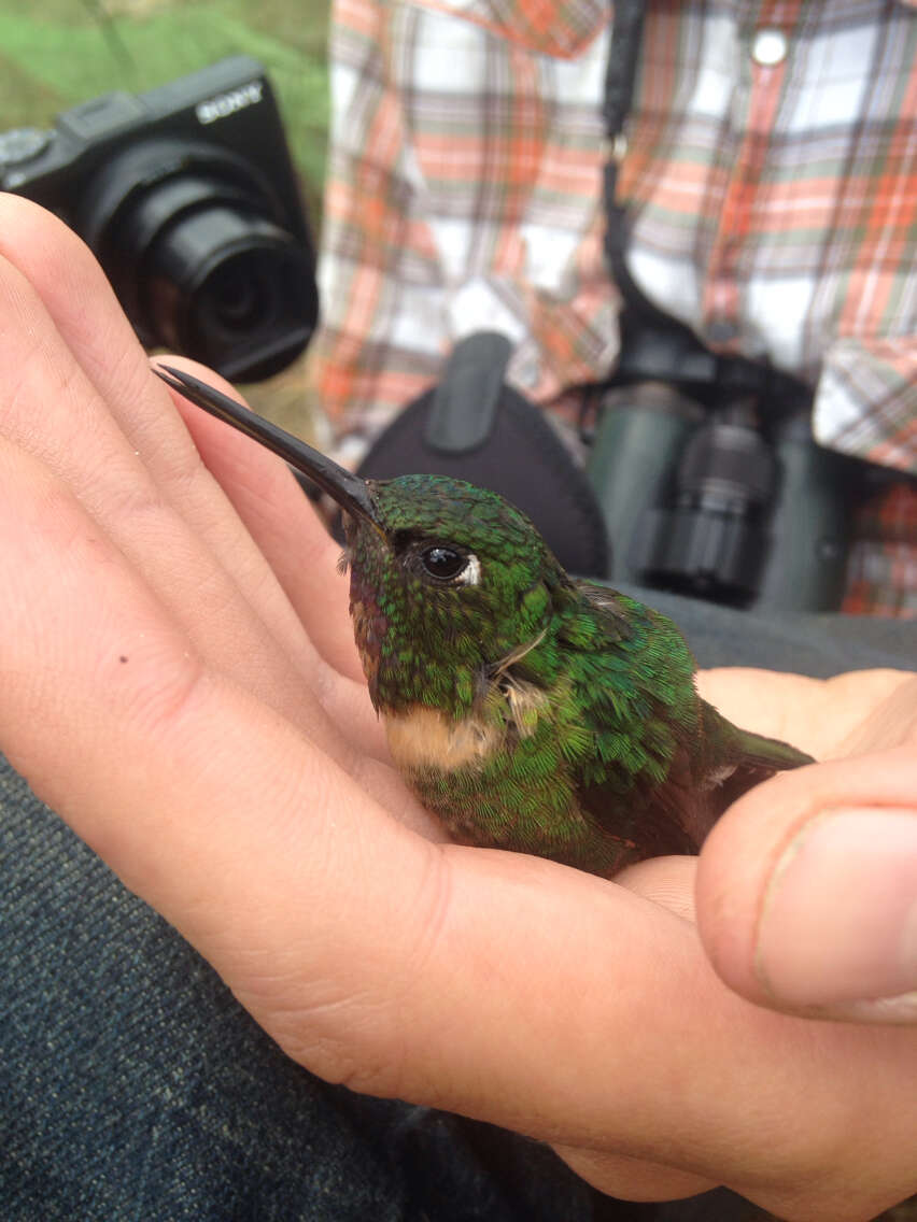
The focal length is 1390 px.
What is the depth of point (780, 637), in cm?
25.3
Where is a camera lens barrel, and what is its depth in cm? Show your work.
Location: (202, 255)
Edges: (114, 158), (293, 358)
Size in the image = sqrt((293 - 114)^2 + (358 - 158)^2) = 268 px
True size ≈ 4.8 cm
Depth = focal length * true size / size in the image = 1390 * 4.8 / 268 = 24.9 cm
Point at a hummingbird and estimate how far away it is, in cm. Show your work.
Location: (519, 675)
Edges: (161, 367), (700, 841)
Size in the image = sqrt((700 - 161)^2 + (841 - 367)^2) = 718 px
True size ≈ 9.4 cm
Depth = focal length * true size / size in the image = 1390 * 9.4 / 718 = 18.2 cm
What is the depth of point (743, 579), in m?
0.286
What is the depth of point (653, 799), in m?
0.188
